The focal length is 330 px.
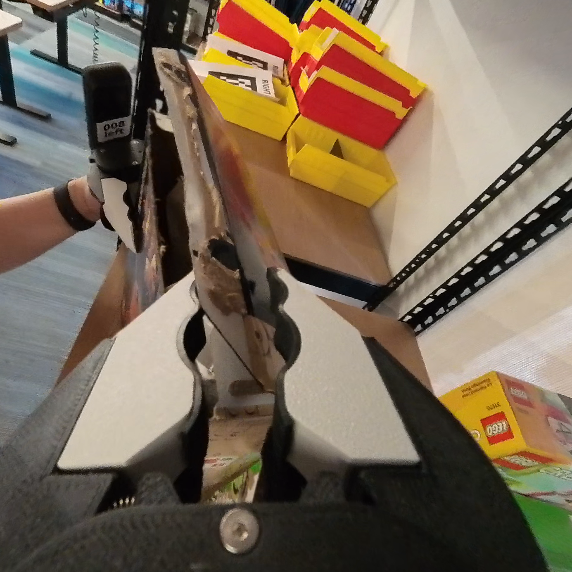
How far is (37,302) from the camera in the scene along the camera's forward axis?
5.056ft

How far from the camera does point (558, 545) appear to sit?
0.297m

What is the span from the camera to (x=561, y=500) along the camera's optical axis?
33.0 centimetres

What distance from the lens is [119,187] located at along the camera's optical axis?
334mm

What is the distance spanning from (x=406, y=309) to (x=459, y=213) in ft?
0.728

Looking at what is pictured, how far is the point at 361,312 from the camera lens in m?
0.703

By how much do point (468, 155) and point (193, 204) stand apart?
0.789 metres

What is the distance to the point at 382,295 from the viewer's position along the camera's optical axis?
2.727 ft

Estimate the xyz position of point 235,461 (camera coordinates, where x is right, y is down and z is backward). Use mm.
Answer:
(-28, 95, -175)

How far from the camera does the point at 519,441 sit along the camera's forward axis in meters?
0.257

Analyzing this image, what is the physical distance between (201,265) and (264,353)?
0.137 feet

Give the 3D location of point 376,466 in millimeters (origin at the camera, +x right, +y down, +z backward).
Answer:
(17, 34, -64)

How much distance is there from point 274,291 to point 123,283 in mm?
432

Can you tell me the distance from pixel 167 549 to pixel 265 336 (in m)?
0.088

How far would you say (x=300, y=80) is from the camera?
1076mm

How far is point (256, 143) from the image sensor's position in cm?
99.6

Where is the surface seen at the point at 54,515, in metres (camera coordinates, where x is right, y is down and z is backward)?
(-0.039, 0.038, -0.050)

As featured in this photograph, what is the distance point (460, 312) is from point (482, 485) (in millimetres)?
656
